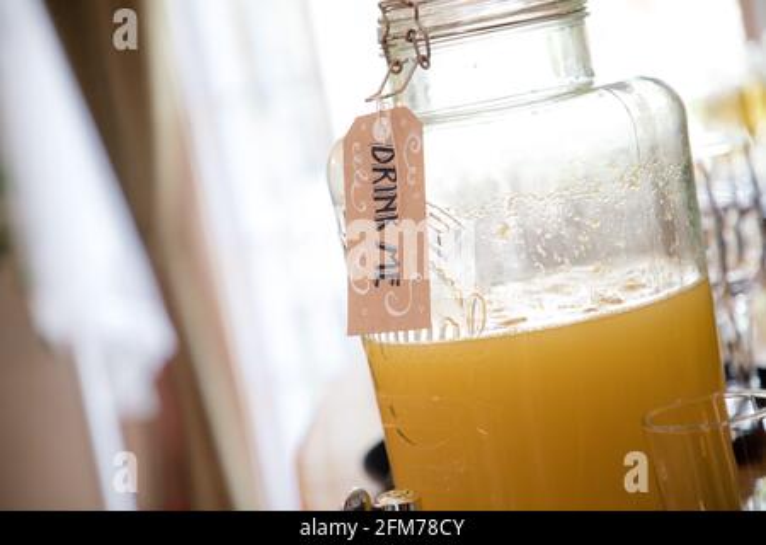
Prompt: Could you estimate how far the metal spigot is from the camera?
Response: 100 centimetres or so.

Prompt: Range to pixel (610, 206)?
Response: Depth: 110 centimetres.

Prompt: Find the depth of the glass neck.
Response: Close to 112 centimetres.

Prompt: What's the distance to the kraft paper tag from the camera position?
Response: 109 centimetres, roughly.

